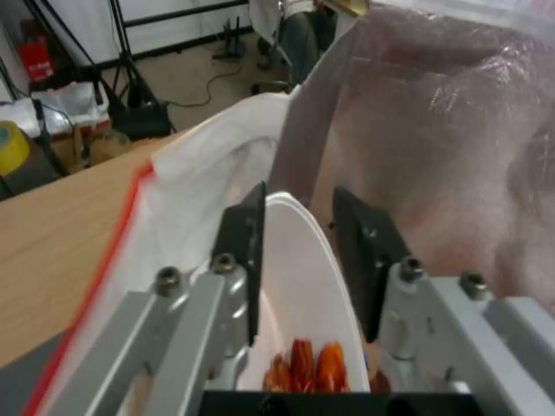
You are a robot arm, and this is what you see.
What depth would a depth sensor at the camera report for the point at 185,82?
A. 111 cm B. 163 cm C. 242 cm
C
camera to the point at 29,38 distance pls
A. 205 cm B. 126 cm
A
If you measured straight from the point at 174,85 to the point at 29,38 with a ruler, what would you get?
A. 52 cm B. 101 cm
B
